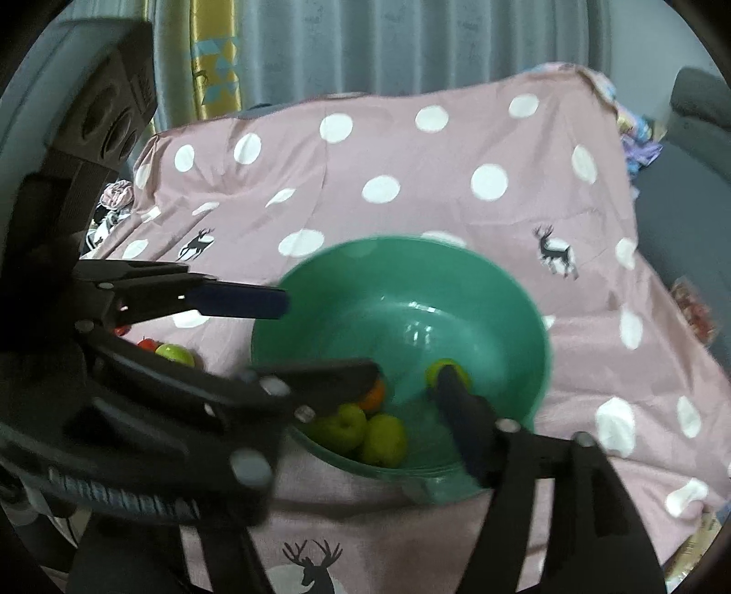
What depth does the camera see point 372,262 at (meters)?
0.261 m

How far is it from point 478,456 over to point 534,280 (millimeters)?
339 mm

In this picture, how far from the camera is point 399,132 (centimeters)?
48.9 cm

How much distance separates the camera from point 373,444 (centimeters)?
15.9 cm

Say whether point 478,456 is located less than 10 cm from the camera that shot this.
yes

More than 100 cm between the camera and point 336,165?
no

